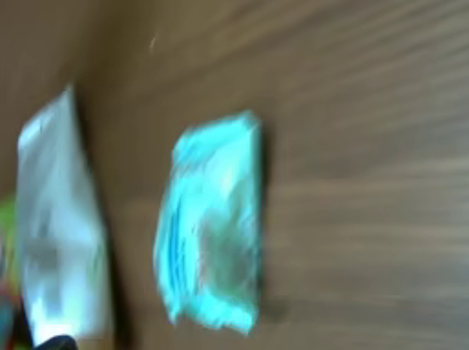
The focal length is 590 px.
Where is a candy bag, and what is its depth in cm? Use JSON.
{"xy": [207, 247], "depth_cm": 34.4}
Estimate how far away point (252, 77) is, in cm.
38.6
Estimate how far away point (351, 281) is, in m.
0.34
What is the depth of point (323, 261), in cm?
35.3
